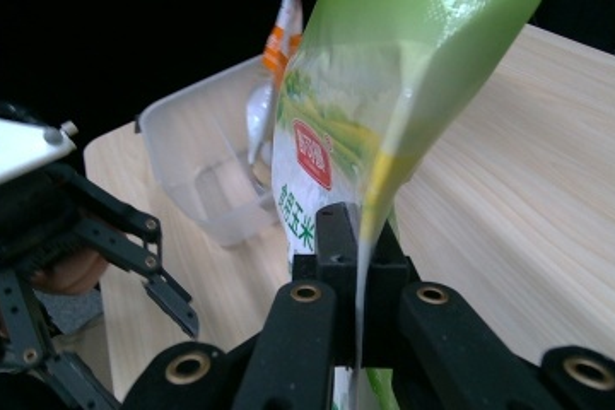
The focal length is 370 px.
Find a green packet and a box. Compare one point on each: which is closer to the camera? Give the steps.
Green packet: at (392, 64), depth ≈ 7.6 cm
Box: at (193, 128), depth ≈ 39.7 cm
Depths: 7.6 < 39.7
Answer: green packet
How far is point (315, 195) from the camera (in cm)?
14.3
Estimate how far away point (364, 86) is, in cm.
8.8
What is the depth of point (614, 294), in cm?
25.9
